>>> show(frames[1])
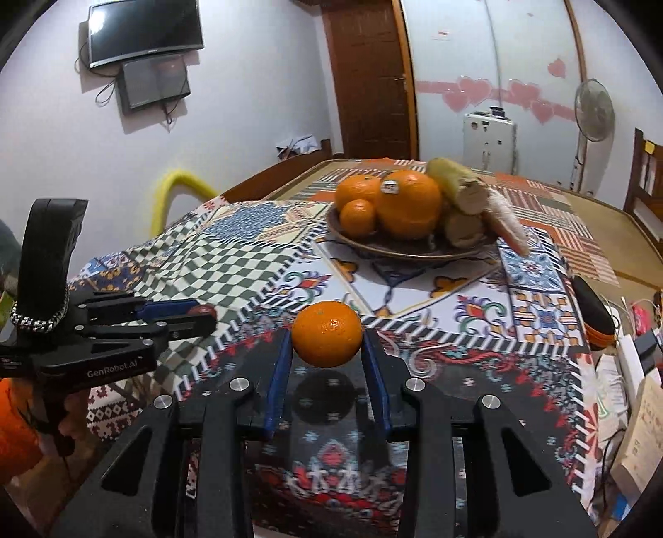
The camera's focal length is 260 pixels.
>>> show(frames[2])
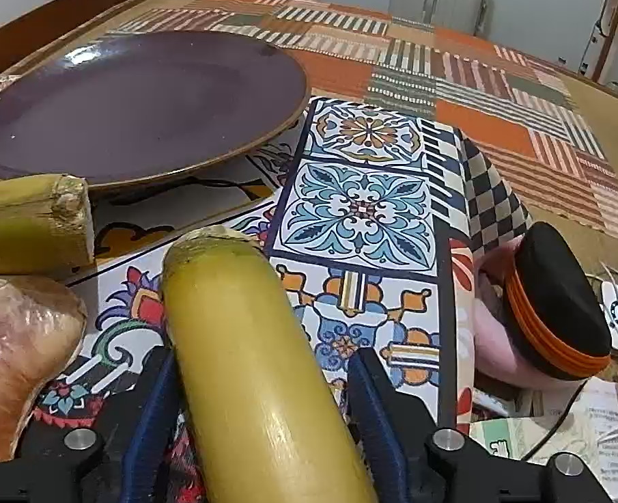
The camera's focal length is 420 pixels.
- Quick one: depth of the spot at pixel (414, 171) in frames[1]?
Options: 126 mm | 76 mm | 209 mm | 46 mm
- 209 mm
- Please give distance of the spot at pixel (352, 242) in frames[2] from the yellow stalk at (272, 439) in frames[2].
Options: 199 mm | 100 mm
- 100 mm
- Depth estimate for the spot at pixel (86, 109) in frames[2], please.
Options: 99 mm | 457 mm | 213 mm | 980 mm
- 213 mm
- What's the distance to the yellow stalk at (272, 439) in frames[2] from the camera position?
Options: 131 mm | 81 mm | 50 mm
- 81 mm
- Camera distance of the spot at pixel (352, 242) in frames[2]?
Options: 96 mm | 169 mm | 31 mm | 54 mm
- 169 mm
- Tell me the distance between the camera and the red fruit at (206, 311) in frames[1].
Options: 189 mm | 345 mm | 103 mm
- 189 mm
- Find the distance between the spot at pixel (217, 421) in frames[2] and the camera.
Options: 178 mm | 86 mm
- 86 mm
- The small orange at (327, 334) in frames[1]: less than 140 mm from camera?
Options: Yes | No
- Yes
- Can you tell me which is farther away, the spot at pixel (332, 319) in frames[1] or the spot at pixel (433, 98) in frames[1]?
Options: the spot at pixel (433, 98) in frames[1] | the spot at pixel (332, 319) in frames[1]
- the spot at pixel (433, 98) in frames[1]
